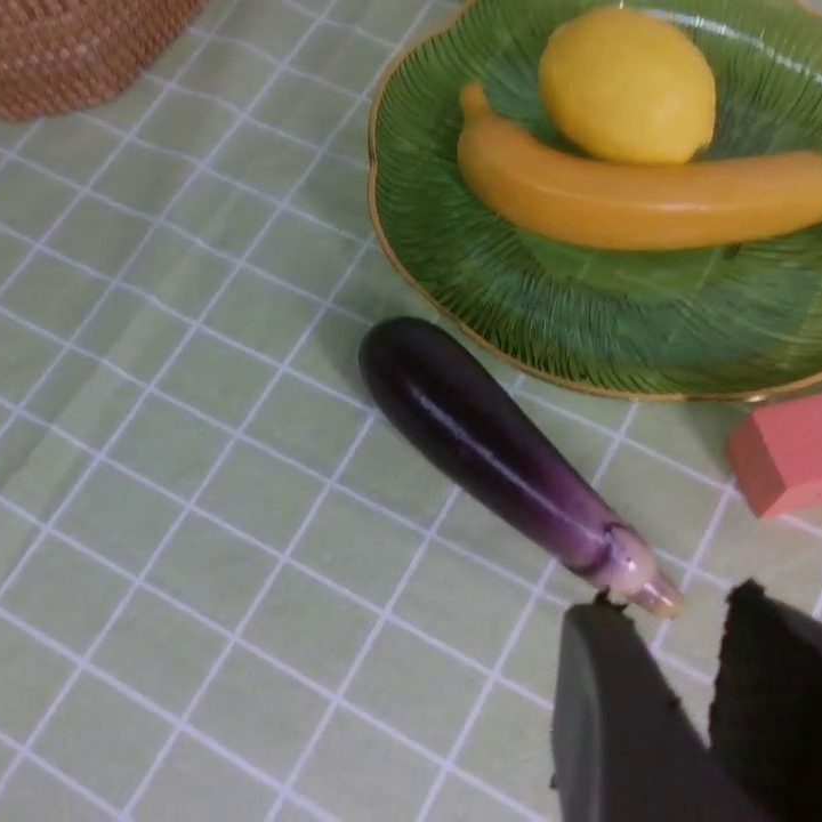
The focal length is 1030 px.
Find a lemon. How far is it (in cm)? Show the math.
Position in the image: (628, 87)
Endpoints: (540, 85), (715, 85)
Size in the image = 715 - 540 = 175 px
Physical size: about 7.2 cm
Distance from the camera = focal length * physical size / size in the image = 1030 * 7.2 / 175 = 42.4 cm
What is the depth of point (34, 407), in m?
0.482
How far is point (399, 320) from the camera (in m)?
0.446
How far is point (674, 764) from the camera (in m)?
0.082
